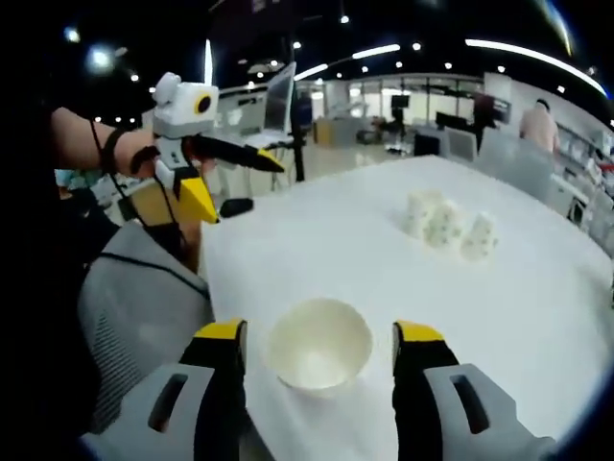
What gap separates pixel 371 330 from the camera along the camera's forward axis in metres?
0.221

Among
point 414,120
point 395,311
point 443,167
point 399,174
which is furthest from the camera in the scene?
point 414,120

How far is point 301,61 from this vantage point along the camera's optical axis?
13.330 feet

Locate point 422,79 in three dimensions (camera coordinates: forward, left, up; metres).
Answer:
(3.835, -2.901, 4.259)

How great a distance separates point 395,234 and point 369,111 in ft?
19.667

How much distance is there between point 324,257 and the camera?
0.342 meters

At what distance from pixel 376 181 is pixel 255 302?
542 mm

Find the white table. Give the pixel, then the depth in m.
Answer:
(384, 240), 0.368 m

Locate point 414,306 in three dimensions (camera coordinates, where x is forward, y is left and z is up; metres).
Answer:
(0.240, -0.132, -0.099)

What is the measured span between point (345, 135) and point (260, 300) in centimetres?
549.5

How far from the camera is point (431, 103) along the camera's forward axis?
13.503 ft

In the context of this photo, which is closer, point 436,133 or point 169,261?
point 169,261

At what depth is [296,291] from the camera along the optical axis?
28.4cm

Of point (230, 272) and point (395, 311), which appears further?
point (230, 272)

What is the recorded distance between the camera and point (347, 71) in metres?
4.486

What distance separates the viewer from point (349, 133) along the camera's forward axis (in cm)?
496.2

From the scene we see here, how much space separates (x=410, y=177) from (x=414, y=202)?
39.9 centimetres

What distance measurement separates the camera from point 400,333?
9.1 centimetres

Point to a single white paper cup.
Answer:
(318, 345)
